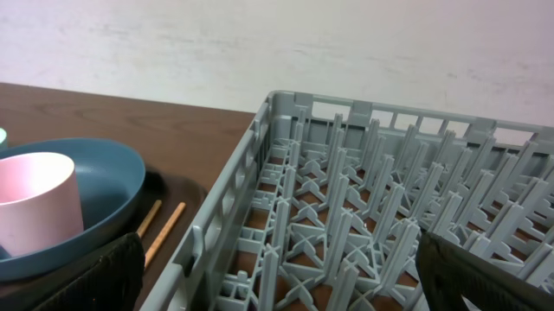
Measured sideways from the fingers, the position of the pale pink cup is 192 mm to the left.
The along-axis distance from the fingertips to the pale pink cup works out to 113 mm.
